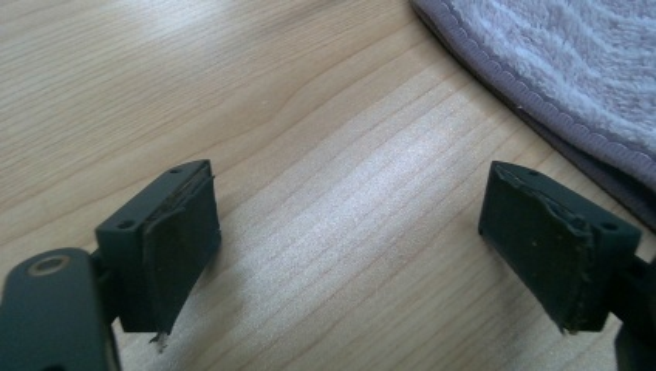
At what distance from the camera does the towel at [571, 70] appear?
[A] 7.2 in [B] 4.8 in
B
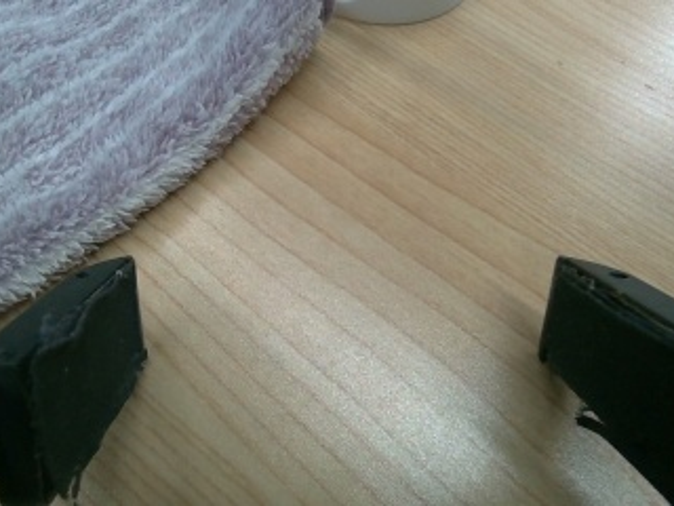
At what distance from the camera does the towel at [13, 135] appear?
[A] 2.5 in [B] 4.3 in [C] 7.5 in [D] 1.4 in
B
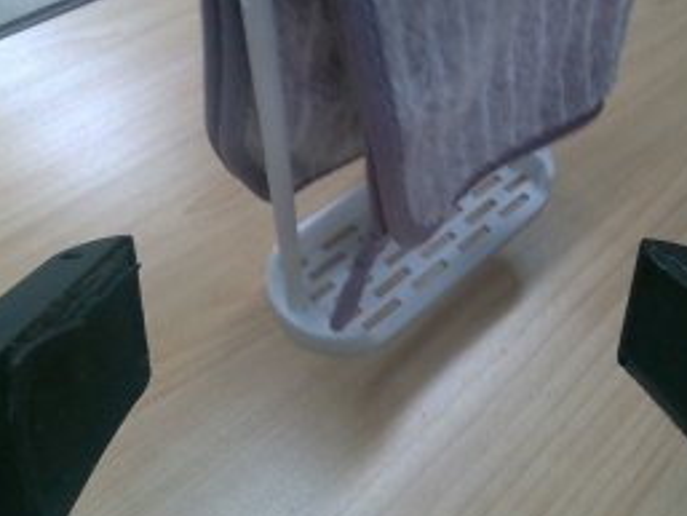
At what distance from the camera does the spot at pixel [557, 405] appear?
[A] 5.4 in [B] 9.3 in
B
